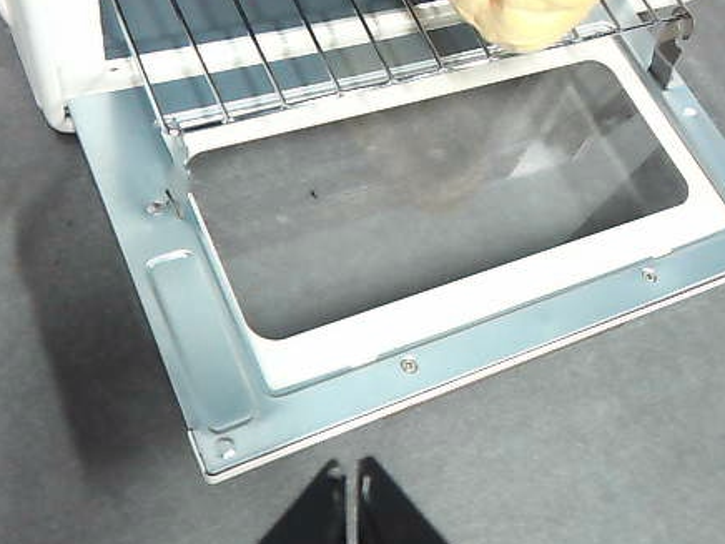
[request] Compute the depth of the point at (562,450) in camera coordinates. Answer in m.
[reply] 0.328 meters
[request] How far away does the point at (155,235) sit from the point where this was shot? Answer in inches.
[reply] 11.2 inches
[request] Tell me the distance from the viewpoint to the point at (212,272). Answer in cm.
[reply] 28.2 centimeters
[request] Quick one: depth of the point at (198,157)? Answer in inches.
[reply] 14.0 inches
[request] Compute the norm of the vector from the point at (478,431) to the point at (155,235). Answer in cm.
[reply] 15.7 centimeters
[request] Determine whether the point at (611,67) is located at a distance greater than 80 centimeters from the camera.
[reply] No
